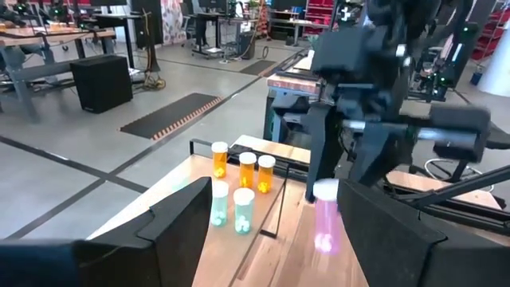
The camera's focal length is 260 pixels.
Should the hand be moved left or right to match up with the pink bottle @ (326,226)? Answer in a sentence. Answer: Compared with the jaws, the pink bottle @ (326,226) is off to the right.
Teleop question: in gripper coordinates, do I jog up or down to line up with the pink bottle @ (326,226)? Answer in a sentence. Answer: For pointing at the pink bottle @ (326,226), the required vertical shift in the gripper's own frame is down.
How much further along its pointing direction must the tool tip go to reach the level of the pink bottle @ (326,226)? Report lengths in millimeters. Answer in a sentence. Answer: The forward offset of the pink bottle @ (326,226) from the gripper's fingertips along the approach axis is 73 mm.
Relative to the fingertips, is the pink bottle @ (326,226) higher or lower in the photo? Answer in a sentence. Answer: The pink bottle @ (326,226) is lower in the photo.
